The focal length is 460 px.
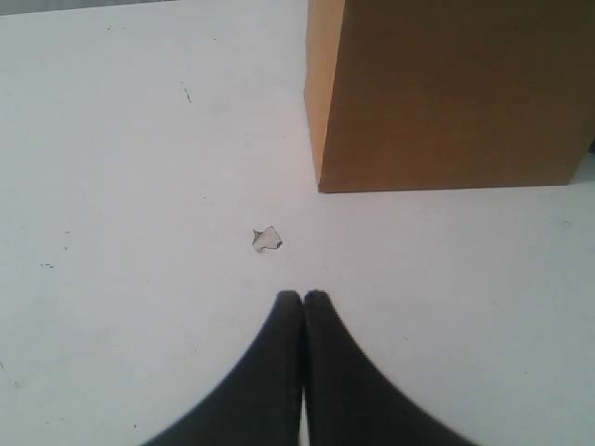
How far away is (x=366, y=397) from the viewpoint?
0.07m

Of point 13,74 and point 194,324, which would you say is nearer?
point 194,324

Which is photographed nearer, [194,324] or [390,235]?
[194,324]

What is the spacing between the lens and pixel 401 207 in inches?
14.46

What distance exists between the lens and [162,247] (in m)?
0.33

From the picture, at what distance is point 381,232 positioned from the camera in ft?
1.14

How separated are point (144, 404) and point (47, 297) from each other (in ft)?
0.34

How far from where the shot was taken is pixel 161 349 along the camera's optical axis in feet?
0.89

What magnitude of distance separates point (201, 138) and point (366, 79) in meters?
0.20

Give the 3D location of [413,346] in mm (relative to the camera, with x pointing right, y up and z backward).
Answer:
(70, -86, -275)

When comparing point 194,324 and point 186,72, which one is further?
point 186,72

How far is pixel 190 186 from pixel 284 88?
192 mm

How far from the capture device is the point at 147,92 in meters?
0.51

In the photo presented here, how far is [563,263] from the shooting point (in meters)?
0.33

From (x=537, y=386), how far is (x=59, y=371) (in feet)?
0.88

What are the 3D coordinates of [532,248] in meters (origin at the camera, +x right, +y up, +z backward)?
(0.172, -0.034, -0.337)

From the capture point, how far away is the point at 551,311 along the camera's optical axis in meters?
0.30

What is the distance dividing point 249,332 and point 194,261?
71 mm

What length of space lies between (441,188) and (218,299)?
0.20 meters

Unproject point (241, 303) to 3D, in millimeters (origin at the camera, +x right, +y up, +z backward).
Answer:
(-35, -65, -296)

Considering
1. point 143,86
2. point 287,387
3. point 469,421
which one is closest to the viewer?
point 287,387

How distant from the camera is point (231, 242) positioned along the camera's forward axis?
33.6 cm

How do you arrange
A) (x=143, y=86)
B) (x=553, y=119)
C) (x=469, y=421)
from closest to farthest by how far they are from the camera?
(x=469, y=421) < (x=553, y=119) < (x=143, y=86)
